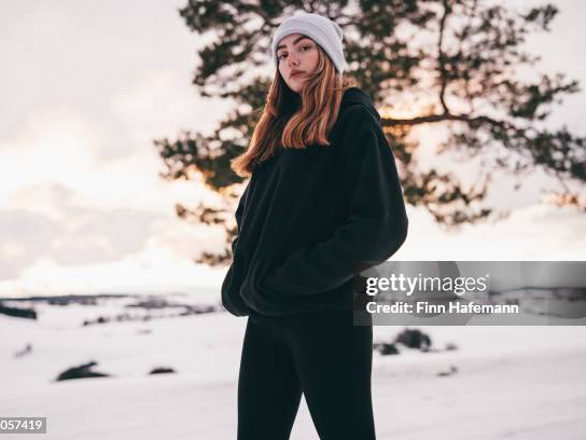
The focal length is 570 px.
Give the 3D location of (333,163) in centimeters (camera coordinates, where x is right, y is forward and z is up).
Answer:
(9, 133, 13)

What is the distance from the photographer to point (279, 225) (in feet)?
4.33

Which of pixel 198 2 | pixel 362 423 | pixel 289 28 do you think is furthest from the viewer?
pixel 198 2

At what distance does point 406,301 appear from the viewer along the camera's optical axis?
589 centimetres

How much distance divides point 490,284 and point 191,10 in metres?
4.34

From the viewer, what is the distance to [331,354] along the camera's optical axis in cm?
124

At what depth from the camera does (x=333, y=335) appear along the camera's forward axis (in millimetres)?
1252

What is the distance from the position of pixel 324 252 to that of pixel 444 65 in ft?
16.9

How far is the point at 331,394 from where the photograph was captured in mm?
1237

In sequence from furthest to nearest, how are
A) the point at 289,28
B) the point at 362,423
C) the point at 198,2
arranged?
the point at 198,2
the point at 289,28
the point at 362,423

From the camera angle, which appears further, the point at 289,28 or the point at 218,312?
the point at 218,312

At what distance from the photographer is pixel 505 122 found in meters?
6.02

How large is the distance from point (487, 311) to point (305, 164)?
5753mm

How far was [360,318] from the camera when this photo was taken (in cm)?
129

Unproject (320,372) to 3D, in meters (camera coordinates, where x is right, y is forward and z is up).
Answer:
(0.06, 1.24, -0.34)

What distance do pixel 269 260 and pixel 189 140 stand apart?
4669 millimetres

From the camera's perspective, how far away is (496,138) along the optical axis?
599cm

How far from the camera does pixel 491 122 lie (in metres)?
6.07

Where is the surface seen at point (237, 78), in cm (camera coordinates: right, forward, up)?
(-58, 595, 149)

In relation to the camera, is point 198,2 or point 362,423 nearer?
point 362,423

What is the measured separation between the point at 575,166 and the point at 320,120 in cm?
528

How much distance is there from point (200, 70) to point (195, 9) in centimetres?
62

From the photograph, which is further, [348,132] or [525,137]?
[525,137]
